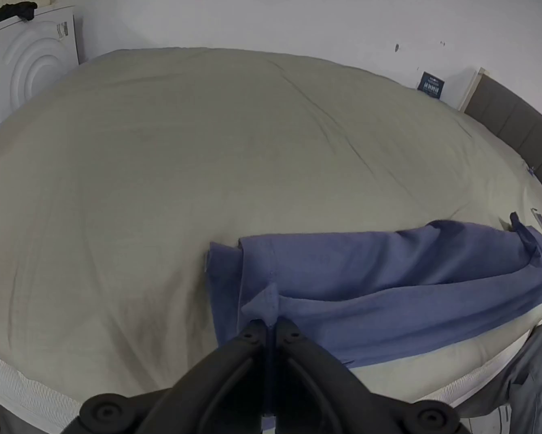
Guess how far pixel (449, 113) is from the lens. Measure in inches.
roughly 29.3 in
Guess how far pixel (204, 82) is from the lens. Measure in inches.
roughly 16.2 in
Guess how far pixel (320, 412) is from the lens. Measure in inches.
roughly 2.1 in
Guess how far pixel (432, 182) is from the lens. Measure in inches.
roughly 11.8 in
Guess how far pixel (142, 165) is from the lens. Measure in inches.
roughly 9.0 in
Guess how far pixel (213, 362) is from the lens. Measure in inches.
roughly 2.7 in
